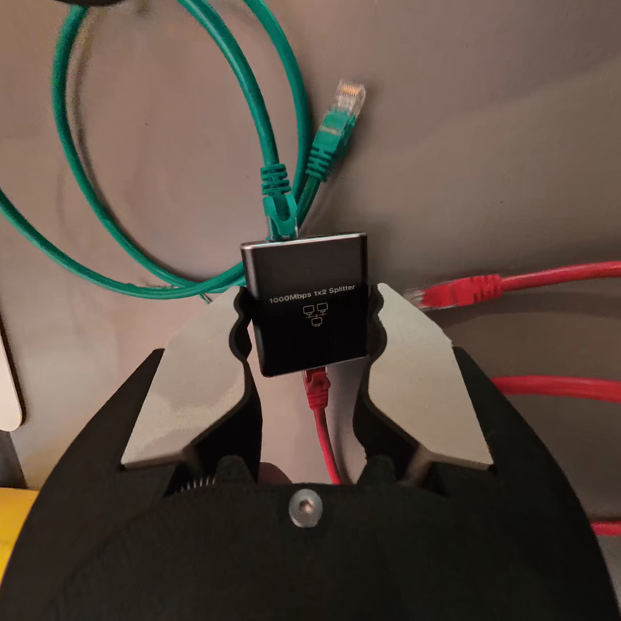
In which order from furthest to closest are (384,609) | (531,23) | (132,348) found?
(132,348) > (531,23) > (384,609)

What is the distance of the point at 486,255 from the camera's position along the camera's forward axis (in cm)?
13.1

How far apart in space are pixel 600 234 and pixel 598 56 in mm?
65

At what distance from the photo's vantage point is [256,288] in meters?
0.118

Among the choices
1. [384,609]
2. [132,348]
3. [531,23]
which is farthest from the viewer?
[132,348]

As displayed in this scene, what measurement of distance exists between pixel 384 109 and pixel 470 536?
150 mm

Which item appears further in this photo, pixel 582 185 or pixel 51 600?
pixel 582 185

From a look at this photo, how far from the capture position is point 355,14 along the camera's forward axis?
0.397 feet

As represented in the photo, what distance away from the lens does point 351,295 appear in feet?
0.418

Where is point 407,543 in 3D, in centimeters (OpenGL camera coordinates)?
(1.5, -3.7, -4.5)

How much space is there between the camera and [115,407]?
7.0 centimetres

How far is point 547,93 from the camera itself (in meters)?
0.112

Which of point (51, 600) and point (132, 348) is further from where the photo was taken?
point (132, 348)

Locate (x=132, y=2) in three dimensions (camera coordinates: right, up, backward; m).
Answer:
(-0.089, 0.155, -0.142)

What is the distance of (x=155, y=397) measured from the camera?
0.073 metres

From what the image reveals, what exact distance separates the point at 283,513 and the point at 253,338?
0.434 feet

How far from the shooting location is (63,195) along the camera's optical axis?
184 mm

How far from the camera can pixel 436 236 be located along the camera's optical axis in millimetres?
135

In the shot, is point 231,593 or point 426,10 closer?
point 231,593

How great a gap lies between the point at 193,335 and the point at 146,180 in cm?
12.5

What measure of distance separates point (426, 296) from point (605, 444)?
4.47 inches

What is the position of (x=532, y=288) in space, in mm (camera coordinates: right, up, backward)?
(95, 9, -122)

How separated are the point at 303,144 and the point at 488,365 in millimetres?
140
